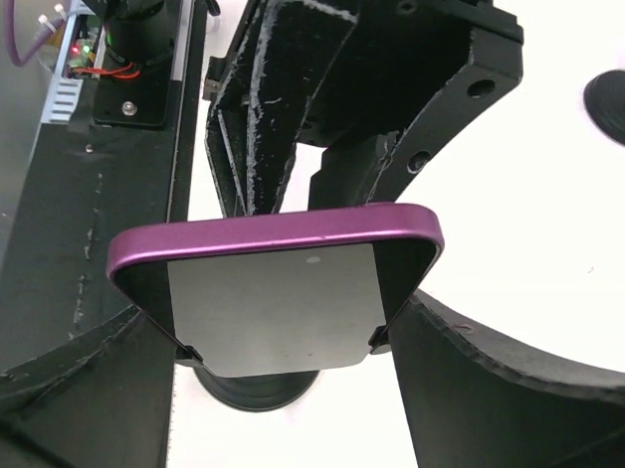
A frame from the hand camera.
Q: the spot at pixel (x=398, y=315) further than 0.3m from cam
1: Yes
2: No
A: 2
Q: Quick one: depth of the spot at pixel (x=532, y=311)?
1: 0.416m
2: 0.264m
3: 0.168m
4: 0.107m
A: 1
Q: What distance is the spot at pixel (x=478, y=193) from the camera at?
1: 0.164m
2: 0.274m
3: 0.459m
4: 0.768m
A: 3
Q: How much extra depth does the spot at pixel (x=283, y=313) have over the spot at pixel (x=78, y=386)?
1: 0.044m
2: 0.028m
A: 1
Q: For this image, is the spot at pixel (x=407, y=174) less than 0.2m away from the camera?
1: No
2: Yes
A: 2
